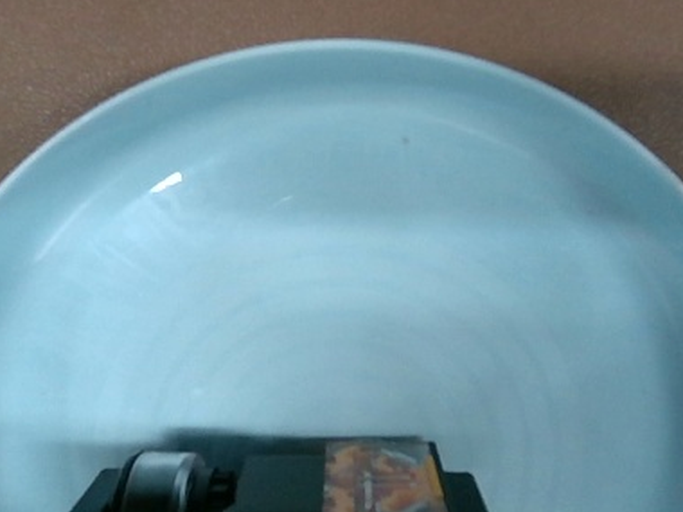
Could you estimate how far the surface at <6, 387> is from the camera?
Estimated at 150 mm.
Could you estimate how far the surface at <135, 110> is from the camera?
Estimated at 135 mm.
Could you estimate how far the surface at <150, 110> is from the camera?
Estimated at 136 mm.
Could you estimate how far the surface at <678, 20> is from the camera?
Estimated at 147 mm.
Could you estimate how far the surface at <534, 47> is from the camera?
Estimated at 148 mm.
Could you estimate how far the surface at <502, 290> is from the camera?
Estimated at 149 mm.
